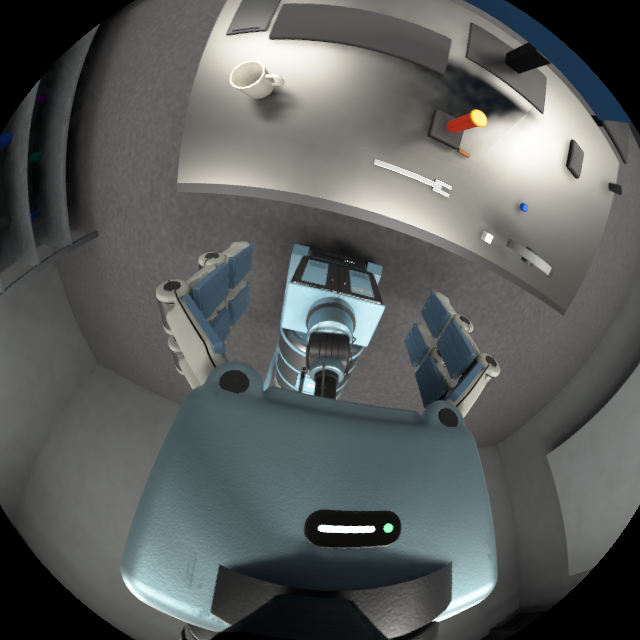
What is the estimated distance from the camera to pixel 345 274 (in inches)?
40.07

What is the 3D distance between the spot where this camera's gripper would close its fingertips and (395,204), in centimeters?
51.2

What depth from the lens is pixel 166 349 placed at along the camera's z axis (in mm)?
2113

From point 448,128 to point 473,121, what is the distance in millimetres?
124

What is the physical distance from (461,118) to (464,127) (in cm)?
2.3

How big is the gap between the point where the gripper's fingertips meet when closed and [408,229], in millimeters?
528

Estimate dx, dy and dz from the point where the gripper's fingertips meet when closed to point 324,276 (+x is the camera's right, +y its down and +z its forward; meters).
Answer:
(0.008, -0.175, 0.815)

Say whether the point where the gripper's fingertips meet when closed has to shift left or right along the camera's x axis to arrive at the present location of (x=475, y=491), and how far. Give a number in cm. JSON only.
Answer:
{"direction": "right", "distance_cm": 2.7}

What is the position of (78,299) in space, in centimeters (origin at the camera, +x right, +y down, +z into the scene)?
(-350.7, -29.8, 184.5)

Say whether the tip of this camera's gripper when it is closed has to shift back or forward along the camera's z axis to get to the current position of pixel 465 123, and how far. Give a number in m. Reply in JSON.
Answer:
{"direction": "forward", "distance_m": 0.115}

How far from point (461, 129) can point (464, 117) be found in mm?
47

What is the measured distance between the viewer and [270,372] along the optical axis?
50.52 inches

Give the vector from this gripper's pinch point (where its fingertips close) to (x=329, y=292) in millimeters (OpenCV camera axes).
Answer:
(25, -91, 711)

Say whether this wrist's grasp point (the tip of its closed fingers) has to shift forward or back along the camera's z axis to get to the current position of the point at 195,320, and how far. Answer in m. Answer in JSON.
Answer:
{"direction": "back", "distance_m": 0.081}

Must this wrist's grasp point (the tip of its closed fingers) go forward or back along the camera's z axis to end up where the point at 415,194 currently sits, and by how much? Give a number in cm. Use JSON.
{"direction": "forward", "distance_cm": 34.7}

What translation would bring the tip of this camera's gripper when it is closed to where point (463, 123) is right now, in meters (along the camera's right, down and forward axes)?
(0.292, -0.400, 0.120)

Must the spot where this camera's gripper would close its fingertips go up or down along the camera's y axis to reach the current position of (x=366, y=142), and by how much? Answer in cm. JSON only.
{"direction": "up", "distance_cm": 43.3}

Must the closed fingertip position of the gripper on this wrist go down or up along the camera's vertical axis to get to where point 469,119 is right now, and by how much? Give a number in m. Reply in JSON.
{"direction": "up", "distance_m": 0.387}

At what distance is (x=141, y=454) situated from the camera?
2020mm

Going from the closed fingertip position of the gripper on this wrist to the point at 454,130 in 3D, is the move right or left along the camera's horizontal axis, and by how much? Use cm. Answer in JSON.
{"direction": "right", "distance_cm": 30.9}
